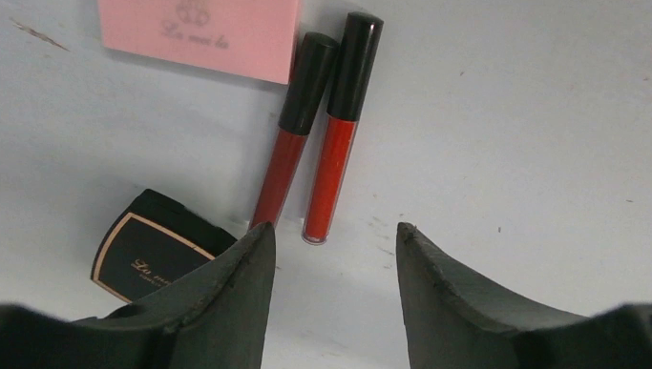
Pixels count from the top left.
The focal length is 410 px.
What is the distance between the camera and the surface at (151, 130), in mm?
About 189 mm
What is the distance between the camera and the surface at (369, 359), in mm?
About 255 mm
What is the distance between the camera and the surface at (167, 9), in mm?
About 150 mm
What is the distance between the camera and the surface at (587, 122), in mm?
About 161 mm
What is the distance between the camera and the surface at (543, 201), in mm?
About 182 mm
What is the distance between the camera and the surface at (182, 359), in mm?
About 62 mm
